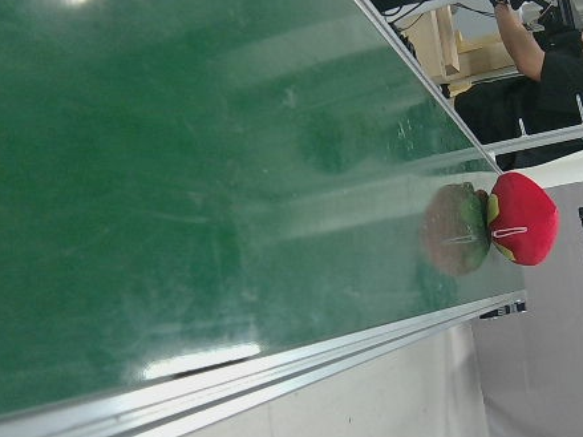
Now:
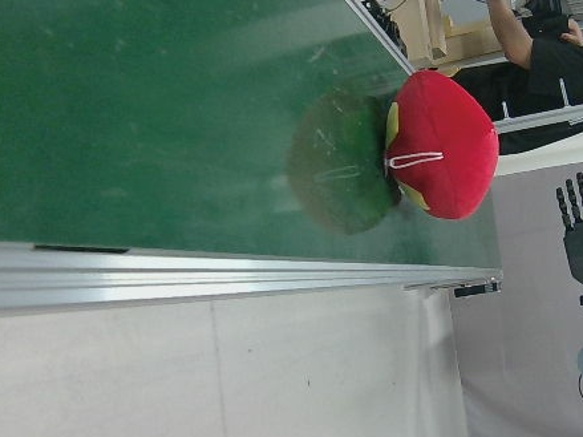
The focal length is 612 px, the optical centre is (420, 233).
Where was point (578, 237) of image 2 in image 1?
out of view
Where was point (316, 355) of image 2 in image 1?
[355, 390]
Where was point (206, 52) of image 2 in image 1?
[297, 138]
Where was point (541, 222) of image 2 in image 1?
[561, 239]
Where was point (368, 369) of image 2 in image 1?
[401, 399]
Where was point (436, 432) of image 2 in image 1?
out of view
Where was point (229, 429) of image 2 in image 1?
out of view
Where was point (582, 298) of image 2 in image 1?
out of view
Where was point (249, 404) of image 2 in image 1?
out of view
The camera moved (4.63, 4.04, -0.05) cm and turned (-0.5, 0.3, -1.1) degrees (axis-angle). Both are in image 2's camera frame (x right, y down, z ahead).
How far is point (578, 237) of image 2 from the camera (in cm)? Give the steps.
Same point in image 1: out of view, so can't triangulate
Estimated depth: about 139.2 cm
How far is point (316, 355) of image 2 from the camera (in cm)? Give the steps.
Same point in image 1: (355, 390)
Lens distortion: small
With the camera's turn undone = (355, 390) rotated by (0.5, -0.3, 1.1) degrees = (349, 383)
Disparity in x = 349 - 316 = 33 px
Pixels from centre = 349 - 420 = -71 px
Depth = (focal length * move right - pixels from centre * move ahead) / disparity = (612 * 4.63 - (-71) * (-0.05)) / 33 = (2833.56 - 3.55) / 33 = 2830.01 / 33 = 85.8 cm
